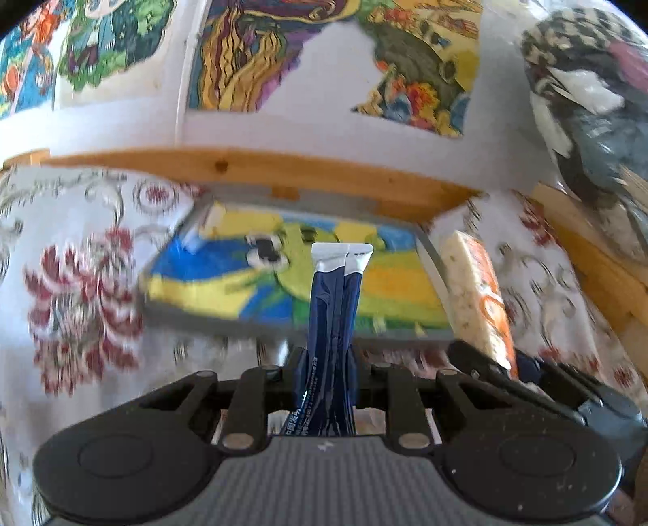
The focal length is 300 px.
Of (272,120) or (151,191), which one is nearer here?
(151,191)

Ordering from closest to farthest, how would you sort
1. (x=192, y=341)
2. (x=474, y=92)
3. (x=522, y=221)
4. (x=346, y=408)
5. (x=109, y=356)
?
(x=346, y=408) → (x=109, y=356) → (x=192, y=341) → (x=522, y=221) → (x=474, y=92)

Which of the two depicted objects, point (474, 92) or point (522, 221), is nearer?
point (522, 221)

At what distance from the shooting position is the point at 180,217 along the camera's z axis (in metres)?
0.363

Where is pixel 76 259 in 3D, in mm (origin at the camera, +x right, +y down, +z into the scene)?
(-274, -23, 243)

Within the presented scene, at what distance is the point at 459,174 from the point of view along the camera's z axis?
1.886 ft

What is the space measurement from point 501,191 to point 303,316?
0.404 m

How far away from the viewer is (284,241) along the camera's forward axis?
43.3 cm

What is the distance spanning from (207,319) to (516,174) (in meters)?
0.716

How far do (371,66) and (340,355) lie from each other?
1.709 ft

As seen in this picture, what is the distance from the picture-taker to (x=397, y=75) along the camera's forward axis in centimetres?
45.0

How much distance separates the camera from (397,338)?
28.8cm

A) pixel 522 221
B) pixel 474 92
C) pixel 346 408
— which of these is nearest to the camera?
pixel 346 408

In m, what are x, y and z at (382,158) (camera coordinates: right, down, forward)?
(0.107, -0.235, 0.536)

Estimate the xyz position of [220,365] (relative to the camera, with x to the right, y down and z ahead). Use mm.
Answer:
(-107, 86, 284)

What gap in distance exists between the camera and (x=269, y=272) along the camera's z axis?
37.5 centimetres

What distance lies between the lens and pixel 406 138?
1.703 feet

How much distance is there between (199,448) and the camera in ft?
0.173

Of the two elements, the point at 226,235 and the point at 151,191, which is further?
the point at 226,235

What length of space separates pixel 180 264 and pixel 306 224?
216mm

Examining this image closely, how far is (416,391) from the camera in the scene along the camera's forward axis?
0.083 metres

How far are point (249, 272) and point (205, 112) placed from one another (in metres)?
0.311

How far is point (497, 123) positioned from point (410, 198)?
304mm
